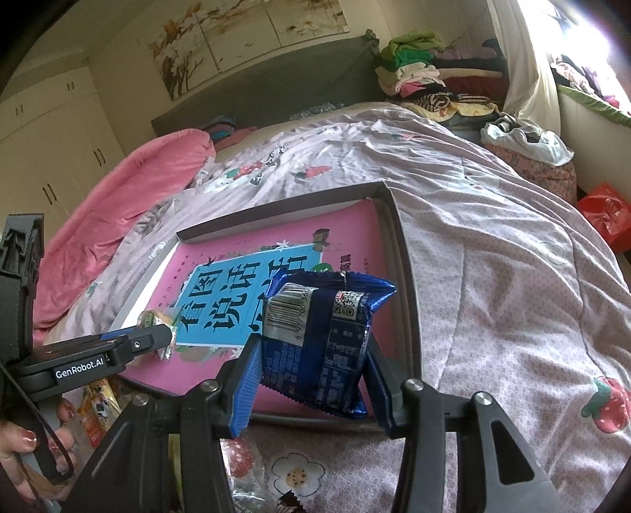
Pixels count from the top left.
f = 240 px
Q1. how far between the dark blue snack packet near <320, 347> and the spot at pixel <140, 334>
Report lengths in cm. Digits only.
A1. 13.4

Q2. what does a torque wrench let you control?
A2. How tightly a fastener is turned

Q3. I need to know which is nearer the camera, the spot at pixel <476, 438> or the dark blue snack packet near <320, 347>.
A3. spot at pixel <476, 438>

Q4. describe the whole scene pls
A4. A bedroom seen from a wrist or hand-held camera, with black gripper jaws around a dark blue packet above a pink tray on a bed. The bed has a pale sheet with strawberry prints, and a pink pillow or cushion sits on the left. Folded clothes are piled at the back, with white cabinets on the left and a bright window on the right.

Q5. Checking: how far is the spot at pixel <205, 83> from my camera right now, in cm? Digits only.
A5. 154.0

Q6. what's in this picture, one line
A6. A black gripper holds a blue packet over a pink tray with a blue lettered panel, on a bed with a strawberry-print sheet.

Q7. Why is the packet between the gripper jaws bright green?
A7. It isn't green, it's dark blue.

